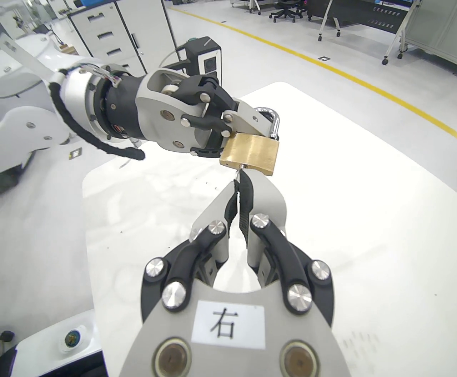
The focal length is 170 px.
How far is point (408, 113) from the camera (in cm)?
139.1
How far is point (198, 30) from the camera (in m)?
3.425
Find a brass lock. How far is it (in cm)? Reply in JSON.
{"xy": [250, 153], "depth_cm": 14.2}
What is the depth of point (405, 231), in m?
0.236
